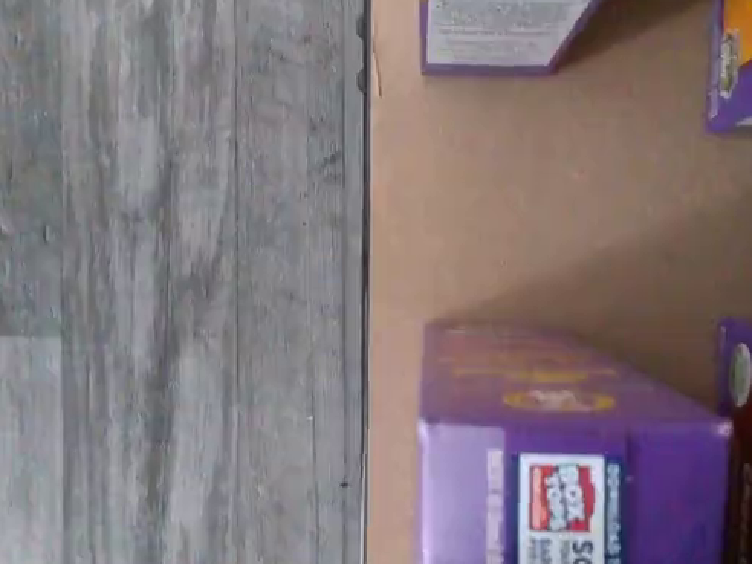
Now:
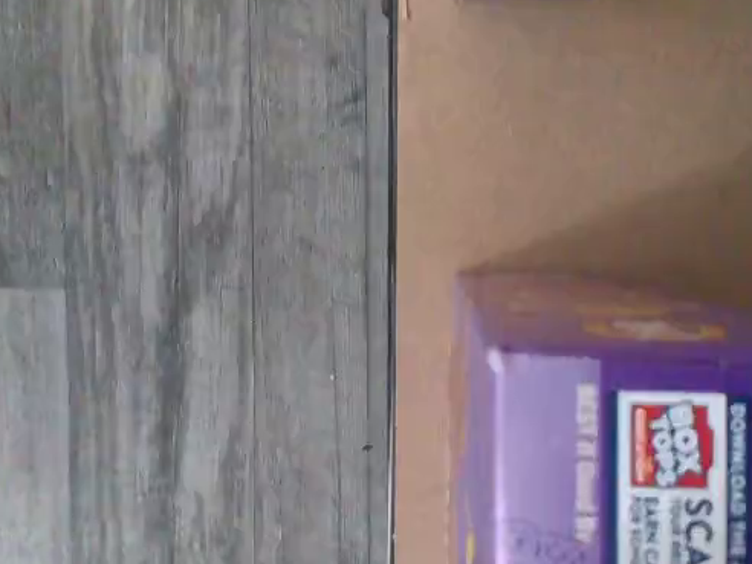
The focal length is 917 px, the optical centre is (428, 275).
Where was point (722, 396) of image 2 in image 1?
[601, 459]
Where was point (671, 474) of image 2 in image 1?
[561, 521]
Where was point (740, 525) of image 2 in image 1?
[615, 561]
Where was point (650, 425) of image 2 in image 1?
[544, 481]
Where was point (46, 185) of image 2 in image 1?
[45, 240]
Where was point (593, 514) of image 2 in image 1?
[500, 552]
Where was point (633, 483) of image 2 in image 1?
[531, 528]
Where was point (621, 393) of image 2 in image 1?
[522, 456]
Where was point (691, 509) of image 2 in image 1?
[577, 549]
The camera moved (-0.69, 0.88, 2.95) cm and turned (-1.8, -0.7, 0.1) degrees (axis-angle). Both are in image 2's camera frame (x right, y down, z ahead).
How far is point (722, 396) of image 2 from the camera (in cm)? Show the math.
In image 1: (601, 459)
Lens distortion: small
Corrected for the turn = (601, 459) rotated by (1.8, 0.7, -0.1) degrees = (612, 429)
Disparity in x = 612 − 722 = -110 px
Pixels from centre = 612 − 428 = 184 px
Depth = (focal length × move right − pixels from centre × move ahead) / disparity = (917 × (-0.69) − 184 × 2.95) / (-110) = (-632.73 − 542.8) / (-110) = -1175.53 / (-110) = 10.7 cm
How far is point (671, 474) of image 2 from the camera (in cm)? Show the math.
In image 1: (561, 521)
Lens distortion: small
Corrected for the turn = (561, 521) rotated by (1.8, 0.7, -0.1) degrees = (572, 491)
Disparity in x = 572 − 671 = -99 px
Pixels from centre = 572 − 428 = 144 px
Depth = (focal length × move right − pixels from centre × move ahead) / disparity = (917 × (-0.69) − 144 × 2.95) / (-99) = (-632.73 − 424.8) / (-99) = -1057.53 / (-99) = 10.7 cm
